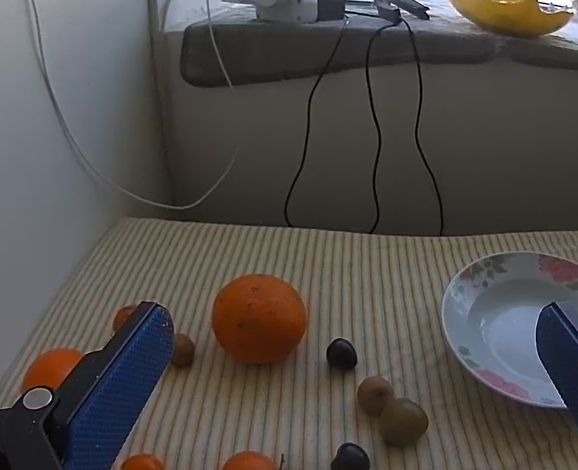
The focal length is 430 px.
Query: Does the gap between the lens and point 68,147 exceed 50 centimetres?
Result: no
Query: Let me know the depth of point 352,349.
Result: 31.6 centimetres
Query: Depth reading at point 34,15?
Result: 30.3 centimetres
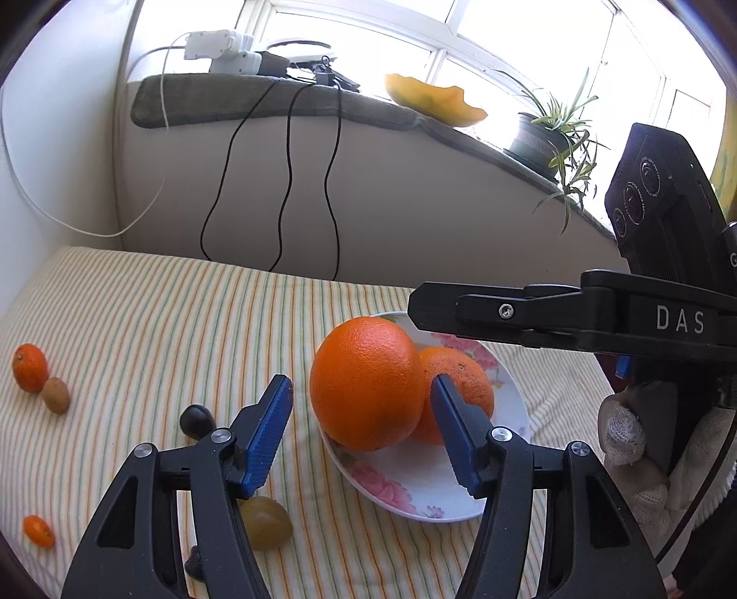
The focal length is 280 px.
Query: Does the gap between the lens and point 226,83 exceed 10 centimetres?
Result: yes
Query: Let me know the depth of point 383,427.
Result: 12.6 centimetres
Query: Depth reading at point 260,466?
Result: 6.8 centimetres
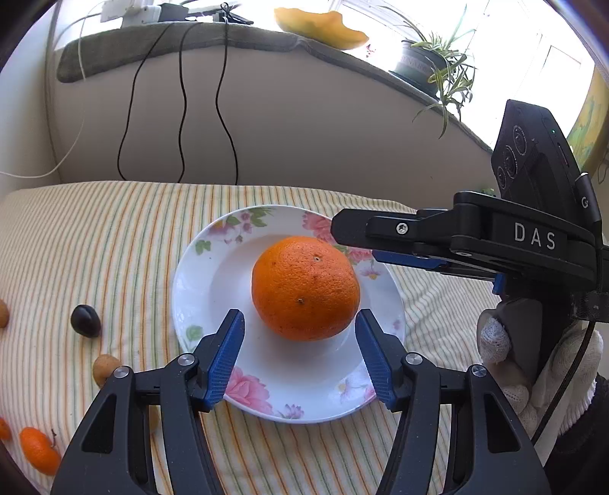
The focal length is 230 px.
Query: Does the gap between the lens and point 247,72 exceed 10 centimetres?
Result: yes
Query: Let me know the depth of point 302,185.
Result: 48.5 centimetres
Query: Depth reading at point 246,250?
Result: 18.9 centimetres
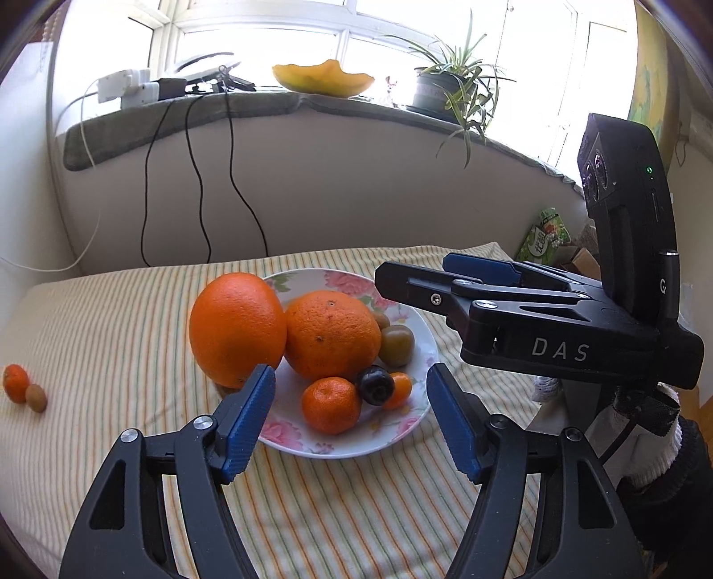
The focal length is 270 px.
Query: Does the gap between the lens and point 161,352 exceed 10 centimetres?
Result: yes
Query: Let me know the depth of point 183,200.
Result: 35.1 centimetres
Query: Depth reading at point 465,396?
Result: 8.4 centimetres
